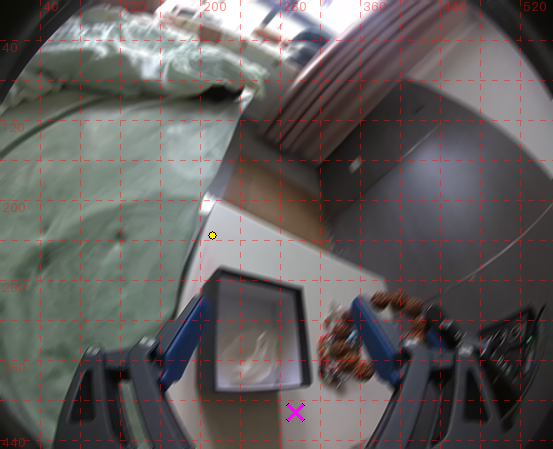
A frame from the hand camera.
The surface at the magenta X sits 19.8 cm from the camera.
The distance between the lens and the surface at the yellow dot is 27.9 cm.
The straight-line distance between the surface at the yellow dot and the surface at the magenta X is 25.6 cm.
